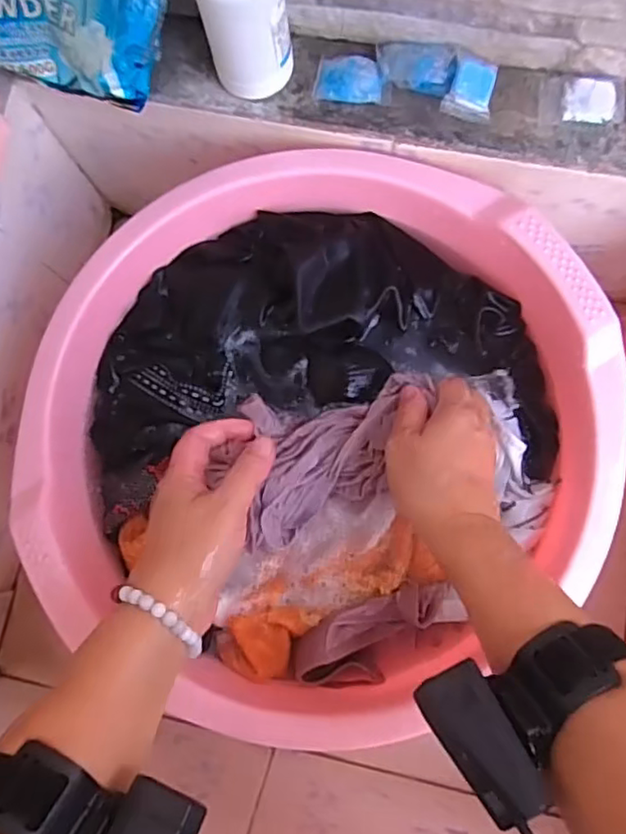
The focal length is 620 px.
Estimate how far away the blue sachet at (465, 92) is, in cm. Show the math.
Edge pixels: (483, 61), (461, 119)
True span ≈ 4.4 cm
Apparent span = √((483 − 461)² + (119 − 61)²) = 62 px
Distance from the camera = focal length × true span ÷ apparent span = 620 × 4.4 ÷ 62 = 44.0 cm
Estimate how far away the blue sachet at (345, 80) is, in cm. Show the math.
Edge pixels: (313, 85), (386, 85)
True span ≈ 5.2 cm
Apparent span = 386 − 313 = 73 px
Distance from the camera = focal length × true span ÷ apparent span = 620 × 5.2 ÷ 73 = 44.2 cm
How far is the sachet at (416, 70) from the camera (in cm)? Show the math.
Edge pixels: (376, 56), (454, 74)
True span ≈ 5.7 cm
Apparent span = √((454 − 376)² + (74 − 56)²) = 80 px
Distance from the camera = focal length × true span ÷ apparent span = 620 × 5.7 ÷ 80 = 44.2 cm
